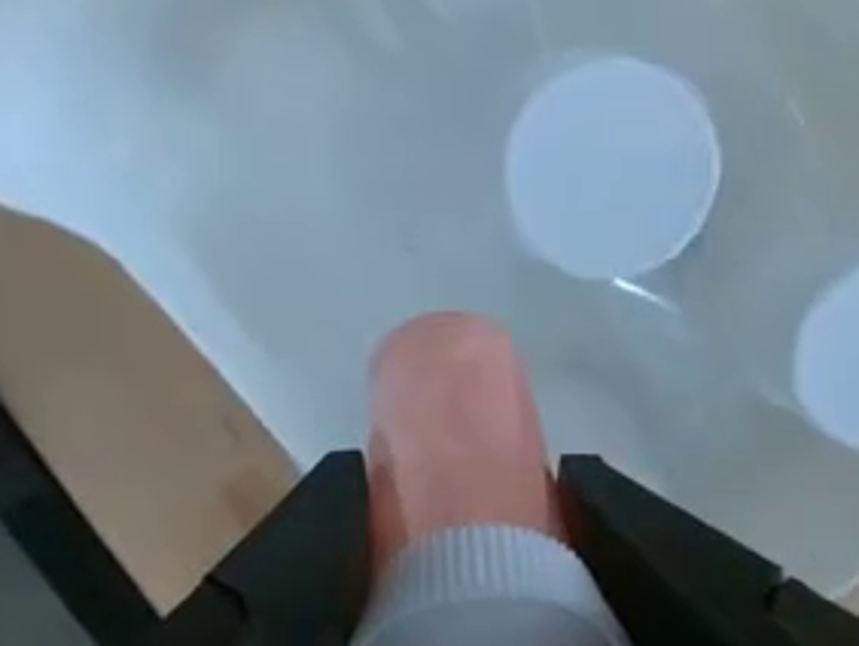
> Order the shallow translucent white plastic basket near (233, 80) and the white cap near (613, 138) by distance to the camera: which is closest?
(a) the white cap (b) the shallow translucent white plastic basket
(a)
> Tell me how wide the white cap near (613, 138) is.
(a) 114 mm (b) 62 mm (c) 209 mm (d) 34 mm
(d)
